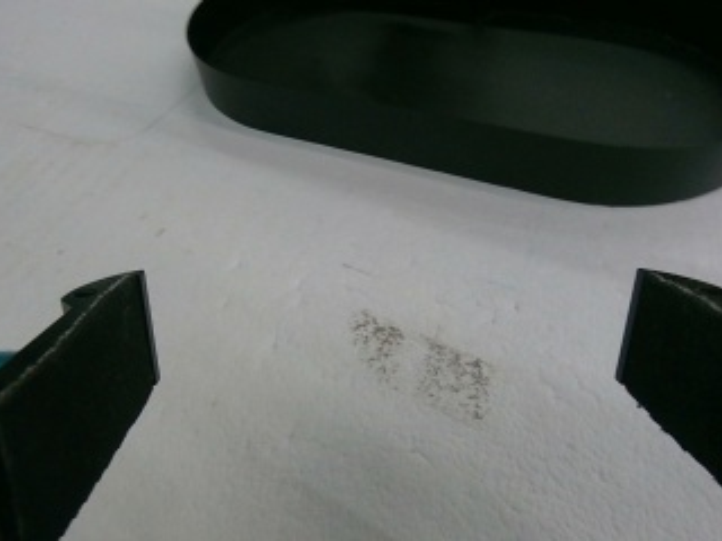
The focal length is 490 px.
Q1. i need the depth for the surface at <195, 231>
Answer in mm.
A1. 209 mm.

Q2. i need the depth for the surface at <41, 213>
Answer in mm.
A2. 221 mm.

Q3. i need the depth for the surface at <186, 481>
Answer in mm.
A3. 145 mm.

Q4. i need the depth for the surface at <359, 467>
Answer in mm.
A4. 146 mm.

Q5. i need the depth for the surface at <168, 131>
Answer in mm.
A5. 254 mm.

